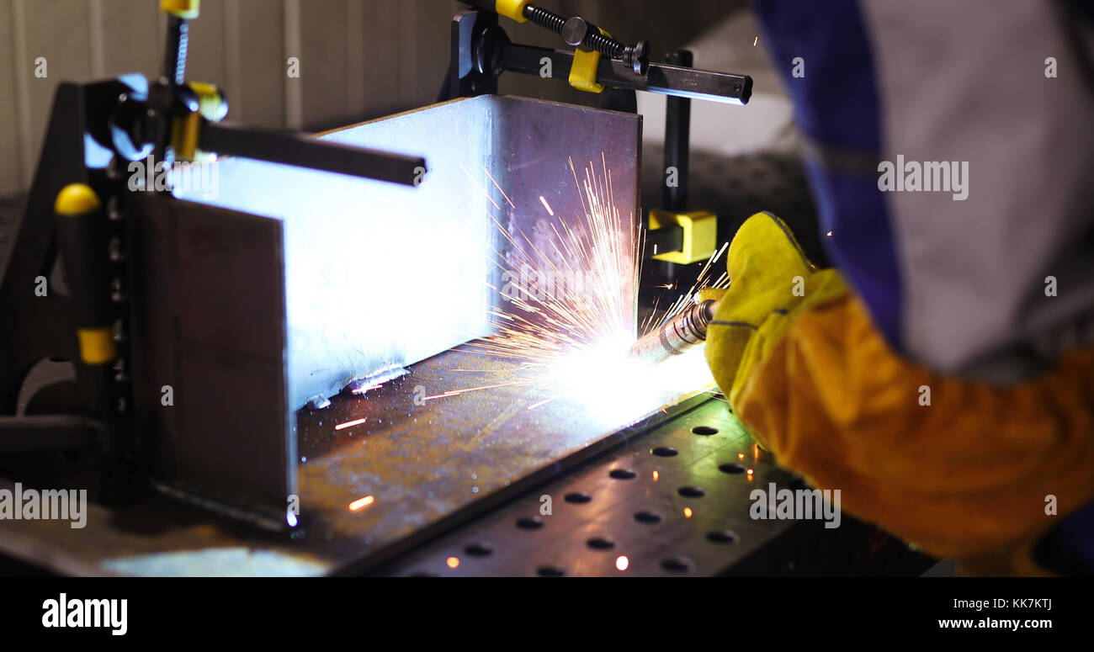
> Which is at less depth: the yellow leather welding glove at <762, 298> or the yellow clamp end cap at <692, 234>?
the yellow leather welding glove
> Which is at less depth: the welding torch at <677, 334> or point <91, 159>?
point <91, 159>
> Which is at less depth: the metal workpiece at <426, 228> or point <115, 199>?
point <115, 199>
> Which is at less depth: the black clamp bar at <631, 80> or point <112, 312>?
point <112, 312>
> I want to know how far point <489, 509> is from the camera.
1.081 m
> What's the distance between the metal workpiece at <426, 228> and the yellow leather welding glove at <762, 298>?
0.294 m
